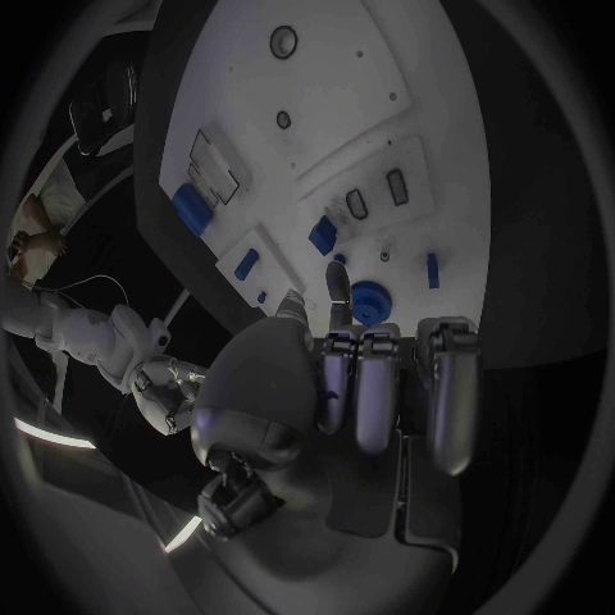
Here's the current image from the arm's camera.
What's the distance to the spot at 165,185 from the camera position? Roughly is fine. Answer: 21 centimeters
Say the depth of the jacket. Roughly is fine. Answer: not in frame
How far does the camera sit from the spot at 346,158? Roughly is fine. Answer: 12 centimeters
